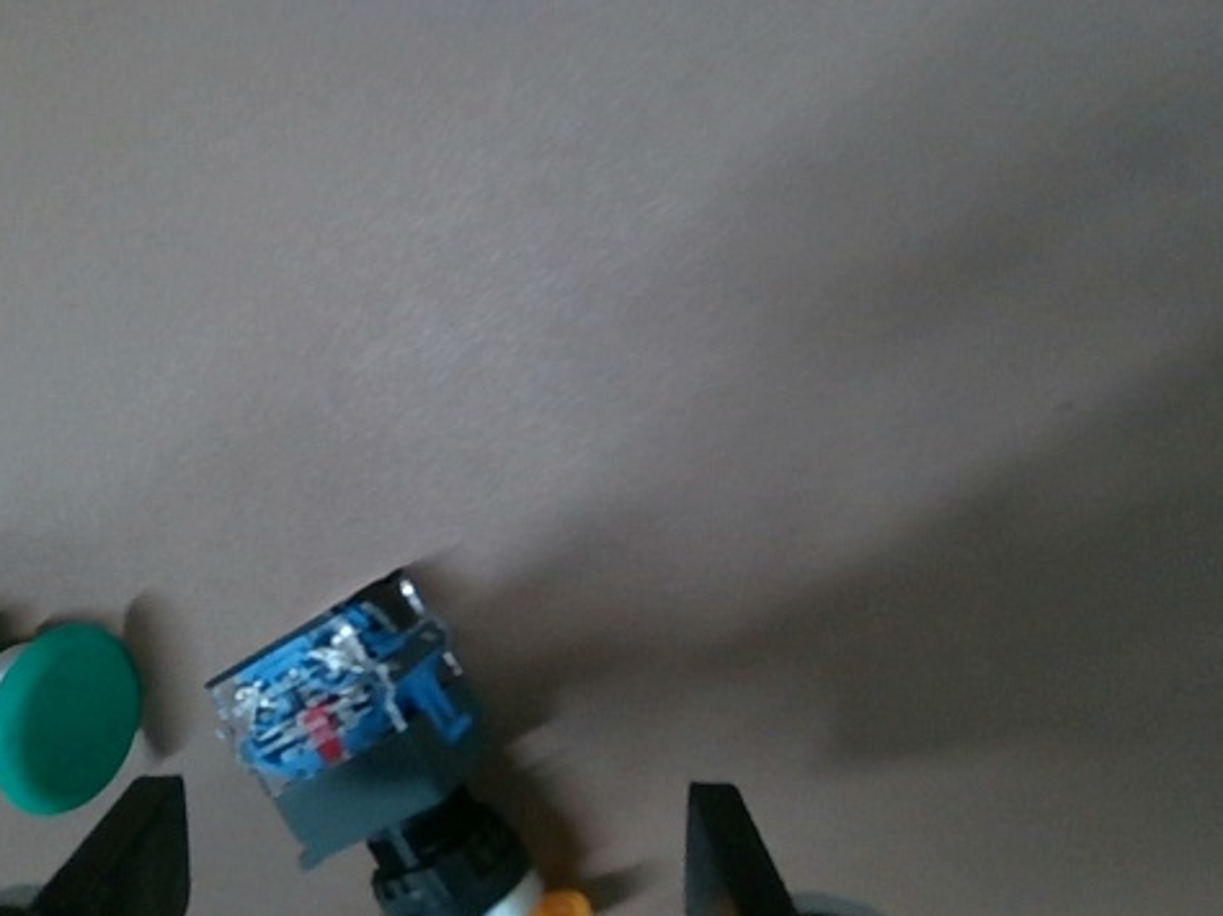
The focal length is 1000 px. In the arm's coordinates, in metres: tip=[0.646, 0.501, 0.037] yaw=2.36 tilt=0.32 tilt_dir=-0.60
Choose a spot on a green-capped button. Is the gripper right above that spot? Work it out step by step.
Green-capped button: pixel (65, 713)
Spot straight below the gripper: (483, 760)
Gap right in the picture ≈ -0.088 m
Gap up in the picture ≈ 0.001 m
Picture right, in the arm's axes = (cos(yaw), sin(yaw)) = (cos(2.36), sin(2.36)) = (-0.710, 0.704)
Picture up, in the arm's axes = (-sin(yaw), cos(yaw)) = (-0.704, -0.710)
Move = gap right × picture right + gap up × picture up = -0.088 × (-0.710, 0.704) + 0.001 × (-0.704, -0.710) = (0.062, -0.063) m
Target = tip + move = (0.646, 0.501) + (0.062, -0.063) = (0.708, 0.438) m
Distance to move = √(0.062² + (-0.063)²) = 0.088 m
Lined up (within 0.02 m)? 0.088 ≥ 0.02, so no
